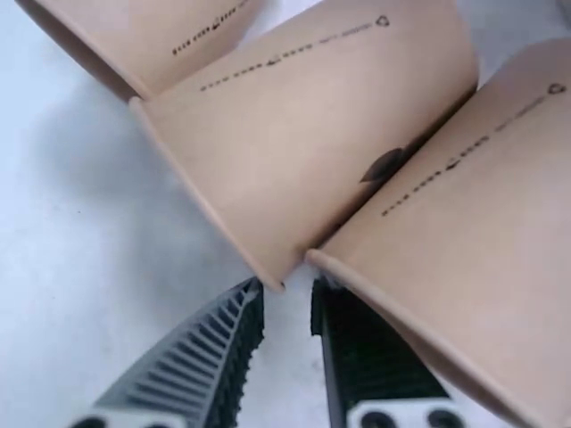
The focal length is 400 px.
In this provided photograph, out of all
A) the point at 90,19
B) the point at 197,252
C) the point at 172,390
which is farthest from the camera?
the point at 197,252

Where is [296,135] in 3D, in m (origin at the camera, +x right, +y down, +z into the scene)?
(0.003, -0.021, 0.106)

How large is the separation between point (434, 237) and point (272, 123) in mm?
49

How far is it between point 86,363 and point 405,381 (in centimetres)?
14.0

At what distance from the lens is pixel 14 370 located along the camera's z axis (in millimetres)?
175

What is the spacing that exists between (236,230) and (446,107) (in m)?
0.07

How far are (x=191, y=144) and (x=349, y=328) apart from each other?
2.36 inches

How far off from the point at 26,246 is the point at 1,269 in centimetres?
1.6

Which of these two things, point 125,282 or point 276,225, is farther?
point 125,282

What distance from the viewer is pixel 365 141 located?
4.44 inches

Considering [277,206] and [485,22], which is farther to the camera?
[485,22]

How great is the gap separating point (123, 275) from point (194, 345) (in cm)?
9.0

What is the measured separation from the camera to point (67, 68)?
0.648 ft

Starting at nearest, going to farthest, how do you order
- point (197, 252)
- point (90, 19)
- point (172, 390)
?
1. point (172, 390)
2. point (90, 19)
3. point (197, 252)

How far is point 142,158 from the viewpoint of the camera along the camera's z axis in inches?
7.06

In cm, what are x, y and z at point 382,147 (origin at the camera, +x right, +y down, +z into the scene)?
(2.8, -1.9, 11.6)

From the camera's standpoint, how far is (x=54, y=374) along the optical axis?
6.71 inches

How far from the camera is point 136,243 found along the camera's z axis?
17.3 centimetres

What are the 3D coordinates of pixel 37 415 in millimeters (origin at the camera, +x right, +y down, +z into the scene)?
(-104, 84, 169)

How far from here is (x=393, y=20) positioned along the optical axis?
11.0 centimetres

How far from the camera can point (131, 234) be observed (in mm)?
174

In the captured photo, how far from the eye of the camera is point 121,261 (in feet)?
0.57

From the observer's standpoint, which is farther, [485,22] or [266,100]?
[485,22]
